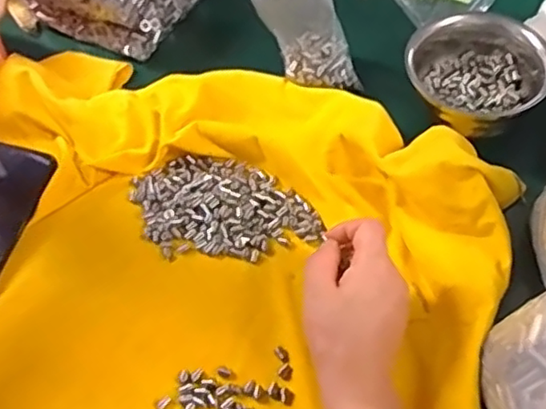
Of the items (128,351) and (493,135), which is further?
(493,135)

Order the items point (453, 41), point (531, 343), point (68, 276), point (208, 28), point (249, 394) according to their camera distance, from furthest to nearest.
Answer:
1. point (208, 28)
2. point (453, 41)
3. point (68, 276)
4. point (249, 394)
5. point (531, 343)

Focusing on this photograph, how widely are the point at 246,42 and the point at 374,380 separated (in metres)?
0.47

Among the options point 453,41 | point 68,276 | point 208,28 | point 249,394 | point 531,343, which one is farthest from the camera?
point 208,28

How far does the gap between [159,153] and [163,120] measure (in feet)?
0.09

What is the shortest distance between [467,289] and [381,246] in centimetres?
8.2

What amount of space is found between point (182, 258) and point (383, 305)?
0.635 feet

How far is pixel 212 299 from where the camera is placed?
1.617ft

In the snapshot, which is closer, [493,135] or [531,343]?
[531,343]

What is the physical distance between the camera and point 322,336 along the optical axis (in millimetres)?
396

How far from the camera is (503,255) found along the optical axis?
46.4 centimetres

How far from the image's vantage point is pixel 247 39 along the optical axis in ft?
2.40

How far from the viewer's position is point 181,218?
0.53 metres

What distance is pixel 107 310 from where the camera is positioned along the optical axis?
0.49 meters

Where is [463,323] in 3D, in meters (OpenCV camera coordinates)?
(0.136, 0.085, 0.432)

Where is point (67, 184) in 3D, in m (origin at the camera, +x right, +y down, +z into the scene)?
(-0.175, -0.016, 0.565)

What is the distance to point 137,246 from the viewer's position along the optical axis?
1.728 feet

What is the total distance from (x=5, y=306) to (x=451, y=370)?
1.113ft

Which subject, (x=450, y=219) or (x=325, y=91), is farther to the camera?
(x=325, y=91)

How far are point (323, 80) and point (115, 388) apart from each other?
1.088 feet

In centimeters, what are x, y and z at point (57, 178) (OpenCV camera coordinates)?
(-18.4, -2.2, 56.5)

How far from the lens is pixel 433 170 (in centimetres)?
47.3

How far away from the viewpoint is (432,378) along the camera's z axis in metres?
0.42
